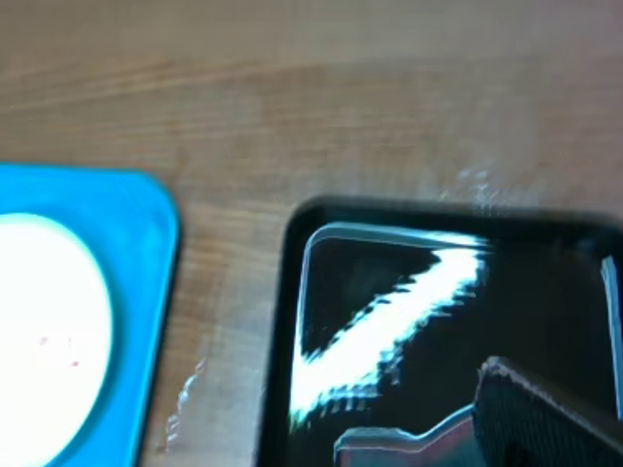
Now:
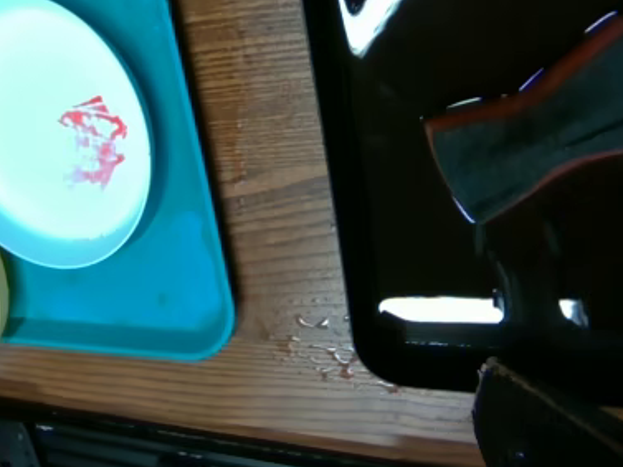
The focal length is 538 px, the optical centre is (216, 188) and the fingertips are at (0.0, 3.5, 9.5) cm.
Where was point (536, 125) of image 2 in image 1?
out of view
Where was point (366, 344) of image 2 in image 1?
out of view
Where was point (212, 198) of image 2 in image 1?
[132, 463]
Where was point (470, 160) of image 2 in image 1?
out of view
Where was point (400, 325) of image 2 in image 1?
out of view
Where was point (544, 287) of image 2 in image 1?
out of view
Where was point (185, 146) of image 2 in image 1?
[129, 404]
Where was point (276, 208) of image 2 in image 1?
out of view
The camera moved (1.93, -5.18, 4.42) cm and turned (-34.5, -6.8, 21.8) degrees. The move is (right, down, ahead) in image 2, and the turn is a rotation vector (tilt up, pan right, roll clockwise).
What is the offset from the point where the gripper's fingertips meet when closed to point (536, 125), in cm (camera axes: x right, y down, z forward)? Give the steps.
In image 1: out of view, so can't triangulate
Depth by eye ≈ 24.4 cm
Right of the camera ≈ 14.7 cm
Down from the camera ≈ -2.9 cm
From the fingertips = (right, down, depth) − fingertips = (14.7, -2.9, 24.4) − (0.0, 3.5, 9.5) = (14.7, -6.4, 14.9) cm
Between the fingers? no
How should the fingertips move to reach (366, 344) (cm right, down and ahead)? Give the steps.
In image 1: out of view, so can't triangulate
Depth by eye ≈ 31.1 cm
Right of the camera = (x − centre x) × depth ÷ focal length = (366 − 216) × 31.1 ÷ 538 = 8.7 cm
Down from the camera = (y − centre y) × depth ÷ focal length = (344 − 188) × 31.1 ÷ 538 = 9.0 cm
From the fingertips = (right, down, depth) − fingertips = (8.7, 9.0, 31.1) − (0.0, 3.5, 9.5) = (8.7, 5.5, 21.6) cm
Between the fingers? no
